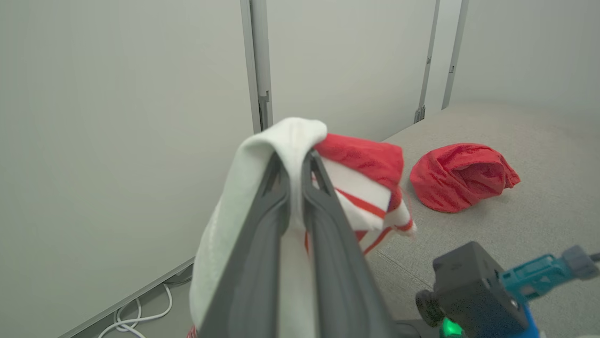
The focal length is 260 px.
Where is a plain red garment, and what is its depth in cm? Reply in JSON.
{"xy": [462, 175], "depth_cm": 45.3}
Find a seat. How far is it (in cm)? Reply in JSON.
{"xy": [548, 210], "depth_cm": 45.2}
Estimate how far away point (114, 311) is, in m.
0.622
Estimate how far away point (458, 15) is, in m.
1.283
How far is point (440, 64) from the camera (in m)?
1.425
